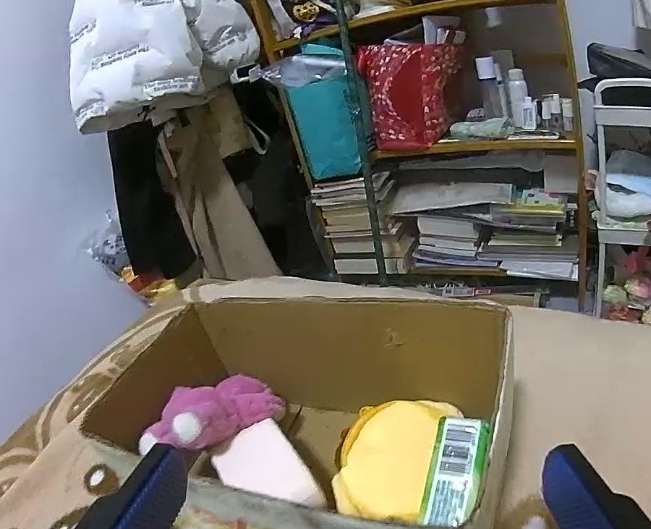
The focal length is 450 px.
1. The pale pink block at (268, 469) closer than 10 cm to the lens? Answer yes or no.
no
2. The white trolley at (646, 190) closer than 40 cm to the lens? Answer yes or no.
no
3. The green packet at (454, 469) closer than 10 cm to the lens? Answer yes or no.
no
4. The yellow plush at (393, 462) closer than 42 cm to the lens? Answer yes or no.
yes
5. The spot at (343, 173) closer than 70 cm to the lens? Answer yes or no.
no
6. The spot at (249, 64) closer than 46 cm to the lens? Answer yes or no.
no
